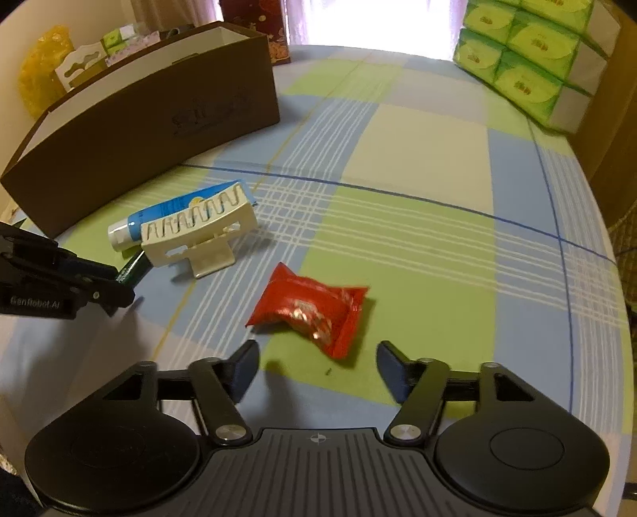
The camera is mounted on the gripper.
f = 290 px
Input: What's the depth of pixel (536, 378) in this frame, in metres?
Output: I'd say 0.157 m.
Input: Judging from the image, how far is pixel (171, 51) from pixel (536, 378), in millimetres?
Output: 630 mm or so.
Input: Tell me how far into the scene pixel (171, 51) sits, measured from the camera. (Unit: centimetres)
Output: That's 34.9 cm.
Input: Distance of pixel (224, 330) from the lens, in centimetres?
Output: Pixel (224, 330) sits about 19.6 cm away.
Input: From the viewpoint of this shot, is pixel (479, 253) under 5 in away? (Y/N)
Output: N
